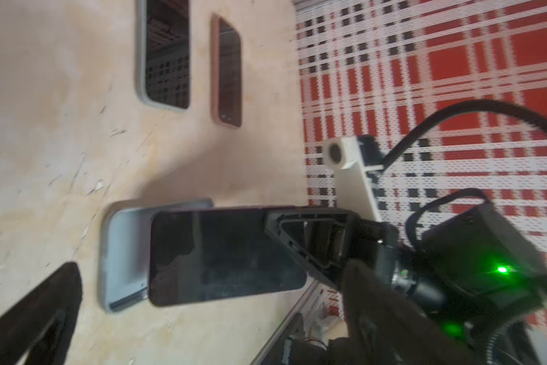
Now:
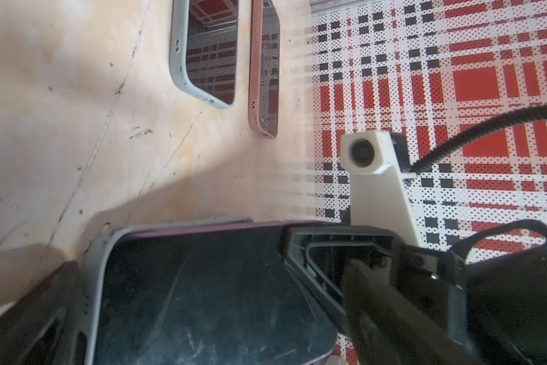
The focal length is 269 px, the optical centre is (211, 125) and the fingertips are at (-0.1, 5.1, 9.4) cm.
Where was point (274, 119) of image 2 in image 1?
[236, 114]
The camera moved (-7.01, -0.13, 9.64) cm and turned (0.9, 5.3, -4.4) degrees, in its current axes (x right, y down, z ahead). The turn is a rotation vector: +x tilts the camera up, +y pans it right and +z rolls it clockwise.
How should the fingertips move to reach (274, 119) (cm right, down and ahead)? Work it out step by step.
In image 1: (236, 114)
Lens distortion: small
With the camera's turn undone = (236, 114) rotated by (-0.9, -5.3, 4.4) degrees = (212, 119)
Disparity in x = 212 - 274 = -62 px
Pixels from centre = 212 - 211 = 1 px
Depth = (focal length · move right - pixels from centre · move ahead) / disparity = (269 · (-7.01) - 1 · 9.64) / (-62) = (-1885.69 - 9.64) / (-62) = -1895.33 / (-62) = 30.6 cm
Right of the camera = (x - centre x) · depth / focal length = (274 - 211) · 30.6 / 269 = 7.2 cm
Down from the camera = (y - centre y) · depth / focal length = (119 - 125) · 30.6 / 269 = -0.7 cm
Offset = (right, down, depth) - fingertips = (7.2, -0.7, 30.6) - (-0.1, 5.1, 9.4) = (7.3, -5.8, 21.2) cm
Would closing now pinch that exact spot? no
